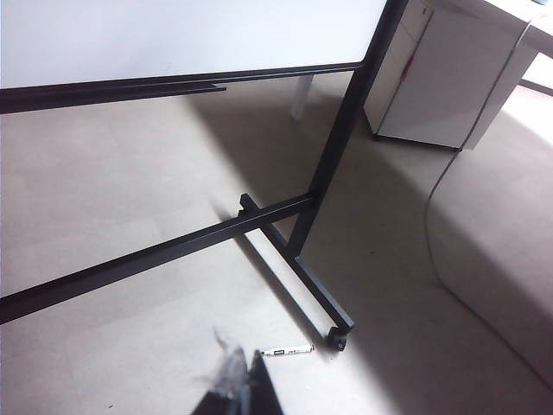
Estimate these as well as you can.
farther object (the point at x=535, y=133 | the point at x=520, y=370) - The point at x=535, y=133
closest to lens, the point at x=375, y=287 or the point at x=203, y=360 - The point at x=203, y=360
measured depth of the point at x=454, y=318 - 4.0 feet
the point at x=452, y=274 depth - 4.5 feet
